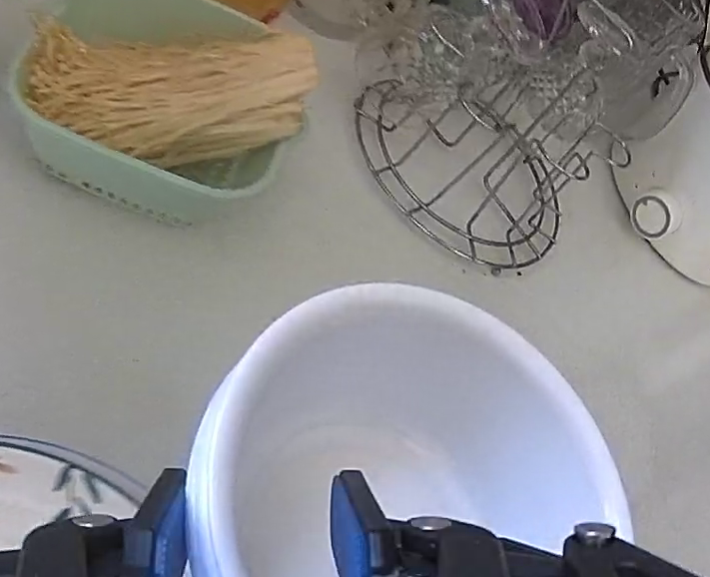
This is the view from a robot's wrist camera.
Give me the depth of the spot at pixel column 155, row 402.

33.3 centimeters.

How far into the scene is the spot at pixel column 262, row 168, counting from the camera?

35.7 centimeters.

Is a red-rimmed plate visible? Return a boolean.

False

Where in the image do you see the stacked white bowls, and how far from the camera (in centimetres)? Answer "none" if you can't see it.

column 426, row 426, 20.8 centimeters

